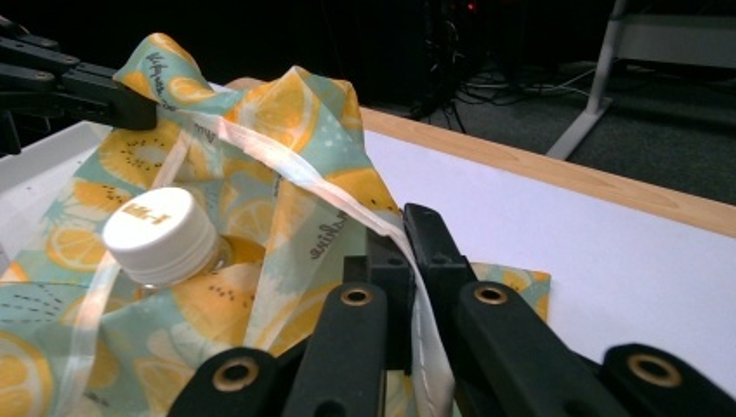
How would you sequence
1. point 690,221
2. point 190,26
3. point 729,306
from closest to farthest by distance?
point 729,306
point 690,221
point 190,26

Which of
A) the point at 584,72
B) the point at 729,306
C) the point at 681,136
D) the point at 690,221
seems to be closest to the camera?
the point at 729,306

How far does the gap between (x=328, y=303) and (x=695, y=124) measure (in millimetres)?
1855

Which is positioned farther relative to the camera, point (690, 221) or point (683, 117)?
point (683, 117)

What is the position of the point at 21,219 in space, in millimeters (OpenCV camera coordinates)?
(-399, 13, 433)

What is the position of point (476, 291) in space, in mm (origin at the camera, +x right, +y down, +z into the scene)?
(20, 15, 70)

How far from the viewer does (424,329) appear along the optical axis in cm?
7.4

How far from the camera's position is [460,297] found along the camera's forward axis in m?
0.07

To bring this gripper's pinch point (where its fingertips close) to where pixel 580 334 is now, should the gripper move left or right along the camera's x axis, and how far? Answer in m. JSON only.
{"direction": "right", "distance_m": 0.127}

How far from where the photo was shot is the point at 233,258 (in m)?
0.13

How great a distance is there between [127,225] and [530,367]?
0.12m

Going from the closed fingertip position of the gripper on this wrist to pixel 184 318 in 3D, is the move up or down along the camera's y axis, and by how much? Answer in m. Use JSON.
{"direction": "down", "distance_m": 0.024}

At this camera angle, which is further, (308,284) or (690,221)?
(690,221)

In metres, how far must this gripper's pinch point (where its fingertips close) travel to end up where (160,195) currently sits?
0.07

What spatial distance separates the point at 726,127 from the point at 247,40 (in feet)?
5.73

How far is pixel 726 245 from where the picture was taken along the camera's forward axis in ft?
0.88

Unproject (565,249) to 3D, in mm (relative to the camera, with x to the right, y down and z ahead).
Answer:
(151, 31, 287)

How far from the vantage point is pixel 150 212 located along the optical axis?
0.396 feet

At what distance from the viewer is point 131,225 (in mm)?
118

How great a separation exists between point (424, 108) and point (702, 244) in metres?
1.47

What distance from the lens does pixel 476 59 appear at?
1905 mm

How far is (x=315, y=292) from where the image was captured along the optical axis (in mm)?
105

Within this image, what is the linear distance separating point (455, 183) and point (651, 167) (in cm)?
127.7

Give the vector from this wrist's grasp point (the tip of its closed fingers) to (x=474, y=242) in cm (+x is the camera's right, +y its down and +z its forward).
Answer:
(7.8, 2.1, 19.4)

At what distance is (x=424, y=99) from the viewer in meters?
1.65

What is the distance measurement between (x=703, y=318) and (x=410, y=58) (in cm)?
150.0

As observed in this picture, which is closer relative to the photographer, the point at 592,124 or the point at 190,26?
the point at 190,26
